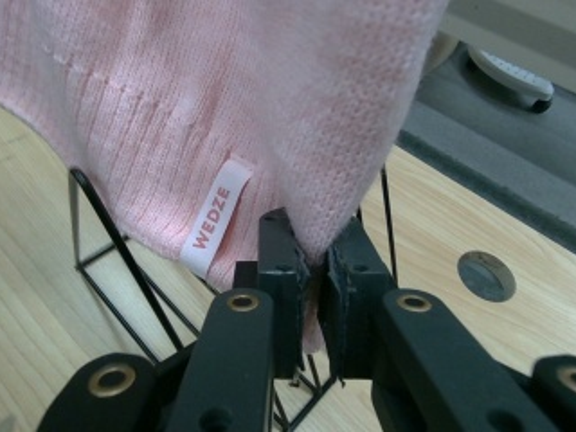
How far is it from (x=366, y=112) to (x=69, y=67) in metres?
0.087

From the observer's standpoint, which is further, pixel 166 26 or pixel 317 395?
pixel 317 395

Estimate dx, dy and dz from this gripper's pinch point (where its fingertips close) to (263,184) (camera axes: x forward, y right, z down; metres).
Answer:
(0.005, -0.012, -0.016)

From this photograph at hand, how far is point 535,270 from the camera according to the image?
1.146ft

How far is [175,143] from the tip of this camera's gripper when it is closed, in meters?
0.051

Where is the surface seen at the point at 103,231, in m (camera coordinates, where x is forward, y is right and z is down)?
(0.313, -0.151, 0.013)

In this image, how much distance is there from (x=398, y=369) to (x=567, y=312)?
1.123 ft

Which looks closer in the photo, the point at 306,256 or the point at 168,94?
the point at 306,256

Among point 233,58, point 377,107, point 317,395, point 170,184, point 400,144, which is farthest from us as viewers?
point 400,144

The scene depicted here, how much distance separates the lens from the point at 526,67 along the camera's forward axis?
1.136 metres

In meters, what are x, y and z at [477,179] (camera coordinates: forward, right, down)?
(1.286, 0.614, -0.119)

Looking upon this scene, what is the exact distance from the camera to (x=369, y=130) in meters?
0.076

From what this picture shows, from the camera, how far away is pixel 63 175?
34.3 centimetres

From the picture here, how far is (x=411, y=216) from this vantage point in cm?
36.9

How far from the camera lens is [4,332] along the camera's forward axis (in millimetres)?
255

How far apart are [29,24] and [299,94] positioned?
0.087 metres

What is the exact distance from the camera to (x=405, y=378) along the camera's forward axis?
60mm

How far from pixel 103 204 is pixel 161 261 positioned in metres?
0.176

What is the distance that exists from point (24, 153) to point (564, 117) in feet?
6.031

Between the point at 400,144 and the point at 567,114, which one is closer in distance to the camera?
the point at 400,144

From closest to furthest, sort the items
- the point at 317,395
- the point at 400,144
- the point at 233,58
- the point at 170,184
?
1. the point at 233,58
2. the point at 170,184
3. the point at 317,395
4. the point at 400,144

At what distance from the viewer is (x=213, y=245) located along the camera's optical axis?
13.1 cm

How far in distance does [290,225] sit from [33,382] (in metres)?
0.237

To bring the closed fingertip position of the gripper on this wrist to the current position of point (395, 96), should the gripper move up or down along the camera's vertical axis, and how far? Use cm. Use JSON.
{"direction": "up", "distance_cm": 2.8}

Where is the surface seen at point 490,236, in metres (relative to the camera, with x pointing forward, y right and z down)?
(0.367, 0.186, 0.019)

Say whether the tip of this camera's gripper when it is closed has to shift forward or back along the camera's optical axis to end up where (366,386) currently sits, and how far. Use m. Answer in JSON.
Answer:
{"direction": "forward", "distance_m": 0.154}

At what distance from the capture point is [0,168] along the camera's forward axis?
1.110 ft
